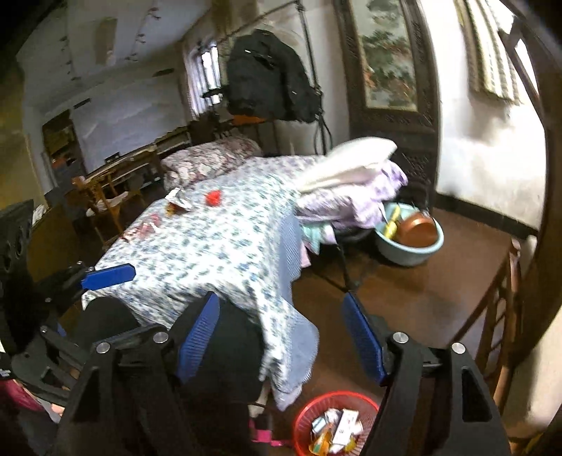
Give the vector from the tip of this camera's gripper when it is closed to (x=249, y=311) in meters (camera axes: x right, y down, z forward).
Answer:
(-0.054, 0.082, 0.211)

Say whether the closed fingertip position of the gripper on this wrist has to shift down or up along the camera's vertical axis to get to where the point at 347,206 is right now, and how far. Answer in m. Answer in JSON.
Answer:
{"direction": "up", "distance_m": 0.134}

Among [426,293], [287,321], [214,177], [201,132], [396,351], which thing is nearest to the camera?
[396,351]

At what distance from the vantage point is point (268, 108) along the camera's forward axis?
1190 mm

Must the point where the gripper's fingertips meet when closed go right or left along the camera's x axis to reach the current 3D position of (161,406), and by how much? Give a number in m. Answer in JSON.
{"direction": "left", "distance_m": 0.037}

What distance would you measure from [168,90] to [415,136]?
374.4cm

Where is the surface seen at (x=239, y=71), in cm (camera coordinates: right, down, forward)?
(-24.9, -98.9, 97.7)

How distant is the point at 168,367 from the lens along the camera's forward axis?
0.062 meters

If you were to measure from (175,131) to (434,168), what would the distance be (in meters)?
3.698

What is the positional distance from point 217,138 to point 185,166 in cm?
121.1

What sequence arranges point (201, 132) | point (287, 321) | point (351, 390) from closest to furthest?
point (287, 321) → point (351, 390) → point (201, 132)

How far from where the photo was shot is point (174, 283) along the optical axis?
0.339m

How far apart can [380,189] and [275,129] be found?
1491 mm

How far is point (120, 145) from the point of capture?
8.071 feet

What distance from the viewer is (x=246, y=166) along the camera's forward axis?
165.1 cm

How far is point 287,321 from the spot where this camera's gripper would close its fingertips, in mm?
289

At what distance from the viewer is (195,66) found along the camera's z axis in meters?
2.365

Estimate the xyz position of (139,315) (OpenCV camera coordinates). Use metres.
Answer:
(-0.310, 0.165, 0.375)

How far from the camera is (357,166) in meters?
0.630

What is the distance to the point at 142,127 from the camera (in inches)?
102.52

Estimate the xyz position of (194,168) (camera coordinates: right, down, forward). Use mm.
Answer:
(-653, -530, 1457)

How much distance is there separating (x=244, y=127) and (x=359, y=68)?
4.507ft

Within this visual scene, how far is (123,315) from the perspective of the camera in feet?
1.113

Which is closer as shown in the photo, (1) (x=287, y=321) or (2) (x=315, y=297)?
(1) (x=287, y=321)

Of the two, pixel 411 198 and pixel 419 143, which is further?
pixel 411 198

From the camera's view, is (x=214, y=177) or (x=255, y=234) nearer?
(x=255, y=234)

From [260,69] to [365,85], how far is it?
0.648 metres
